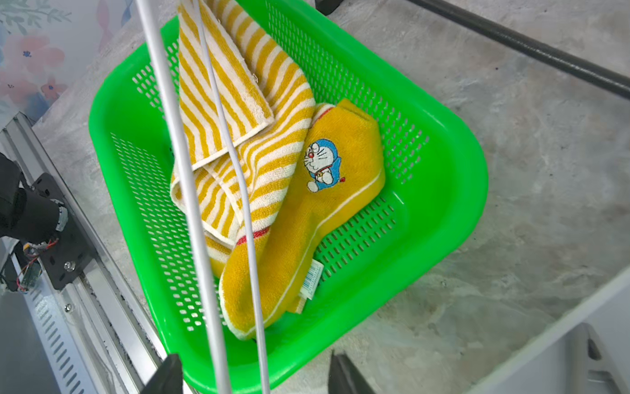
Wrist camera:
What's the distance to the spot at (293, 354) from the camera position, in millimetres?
195 mm.
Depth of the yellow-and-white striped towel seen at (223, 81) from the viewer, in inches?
11.2 in.
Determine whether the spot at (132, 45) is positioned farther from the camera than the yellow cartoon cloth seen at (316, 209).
Yes.
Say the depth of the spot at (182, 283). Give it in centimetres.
25.2 cm.
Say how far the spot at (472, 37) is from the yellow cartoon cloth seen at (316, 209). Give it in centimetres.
26.1 cm.
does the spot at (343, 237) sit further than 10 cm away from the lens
Yes.
